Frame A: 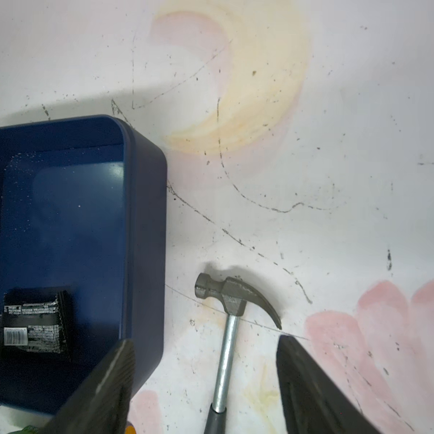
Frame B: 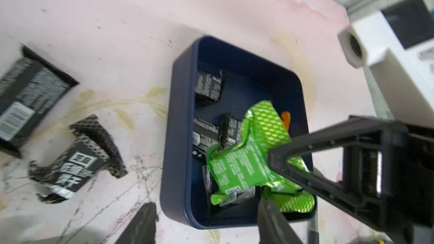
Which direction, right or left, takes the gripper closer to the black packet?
left
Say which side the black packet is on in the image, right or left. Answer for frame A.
left
